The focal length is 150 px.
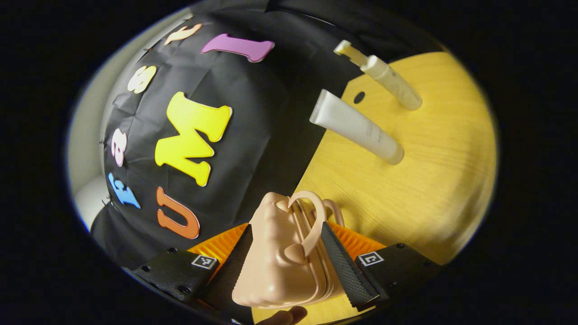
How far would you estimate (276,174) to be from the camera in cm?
50.0

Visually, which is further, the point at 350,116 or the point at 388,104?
the point at 388,104

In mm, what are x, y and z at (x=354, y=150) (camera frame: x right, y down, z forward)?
(161, -39, 322)

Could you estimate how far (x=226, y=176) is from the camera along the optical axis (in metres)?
0.480

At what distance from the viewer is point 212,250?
7.7 cm

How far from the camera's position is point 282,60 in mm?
394

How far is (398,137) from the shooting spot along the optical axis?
0.696 ft

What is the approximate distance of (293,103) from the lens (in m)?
0.447

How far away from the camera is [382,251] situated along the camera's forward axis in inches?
2.50

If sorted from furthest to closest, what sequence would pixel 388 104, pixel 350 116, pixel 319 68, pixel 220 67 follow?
pixel 319 68 > pixel 220 67 > pixel 388 104 > pixel 350 116

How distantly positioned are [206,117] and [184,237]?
0.694m

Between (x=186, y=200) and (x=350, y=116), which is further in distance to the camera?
(x=186, y=200)

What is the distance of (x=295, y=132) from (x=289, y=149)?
0.232 ft

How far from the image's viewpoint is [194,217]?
50.2 centimetres

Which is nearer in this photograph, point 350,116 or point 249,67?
point 350,116

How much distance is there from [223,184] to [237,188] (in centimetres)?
5.7

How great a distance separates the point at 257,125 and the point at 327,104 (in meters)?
0.361

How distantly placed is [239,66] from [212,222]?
72.1cm

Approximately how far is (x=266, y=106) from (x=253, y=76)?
0.471 ft

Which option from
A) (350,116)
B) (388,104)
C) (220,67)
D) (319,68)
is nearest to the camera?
(350,116)

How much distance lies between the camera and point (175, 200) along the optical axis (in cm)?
47.9

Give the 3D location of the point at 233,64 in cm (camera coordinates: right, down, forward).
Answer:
(-19.7, -41.0, 36.8)

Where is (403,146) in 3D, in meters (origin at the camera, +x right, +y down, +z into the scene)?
(0.207, -0.036, 0.195)
